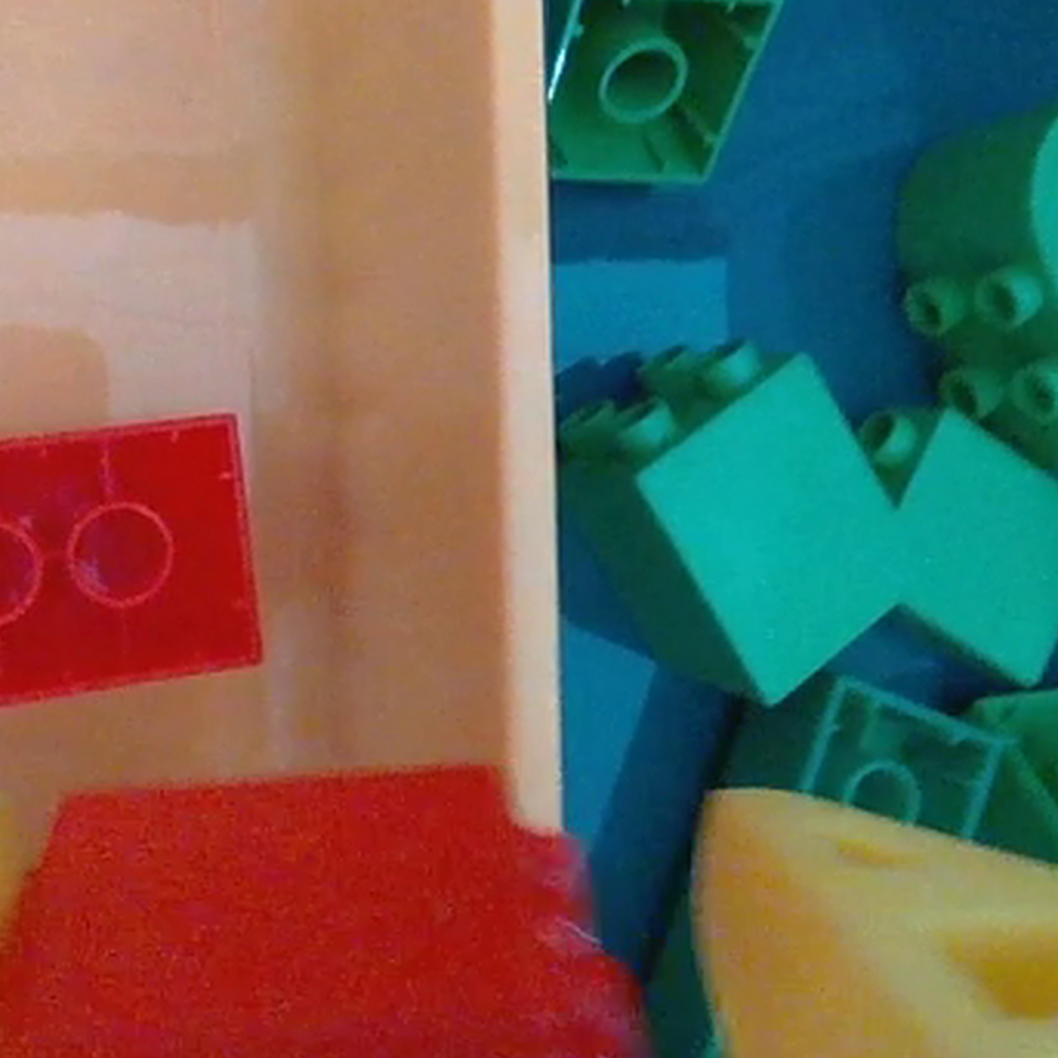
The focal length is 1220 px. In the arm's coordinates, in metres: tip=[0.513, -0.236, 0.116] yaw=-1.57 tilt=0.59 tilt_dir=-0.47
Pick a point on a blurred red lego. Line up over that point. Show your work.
Blurred red lego: pixel (294, 951)
Spot straight below the gripper: (362, 857)
Gap right in the image ≈ -0.008 m
Gap up in the image ≈ -0.001 m
Image right, in the arm's axes = (cos(yaw), sin(yaw)) = (cos(-1.57), sin(-1.57)) = (0.001, -1.000)
Image up, in the arm's axes = (-sin(yaw), cos(yaw)) = (1.000, 0.001)
Move = gap right × image right + gap up × image up = -0.008 × (0.001, -1.000) + (-0.001) × (1.000, 0.001) = (-0.001, 0.008) m
Target = tip + move = (0.513, -0.236) + (-0.001, 0.008) = (0.512, -0.228) m
Length of the move = √((-0.001)² + 0.008²) = 0.008 m
Already lined up (within 0.02 m)? 0.008 < 0.02, so yes
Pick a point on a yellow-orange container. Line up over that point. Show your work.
Yellow-orange container: pixel (1, 26)
Spot straight below the gripper: (362, 857)
Gap right in the image ≈ -0.027 m
Gap up in the image ≈ 0.094 m
Image right, in the arm's axes = (cos(yaw), sin(yaw)) = (cos(-1.57), sin(-1.57)) = (0.001, -1.000)
Image up, in the arm's axes = (-sin(yaw), cos(yaw)) = (1.000, 0.001)
Move = gap right × image right + gap up × image up = -0.027 × (0.001, -1.000) + 0.094 × (1.000, 0.001) = (0.094, 0.027) m
Target = tip + move = (0.513, -0.236) + (0.094, 0.027) = (0.607, -0.209) m
Length of the move = √(0.094² + 0.027²) = 0.098 m
Already lined up (within 0.02 m)? 0.098 ≥ 0.02, so no
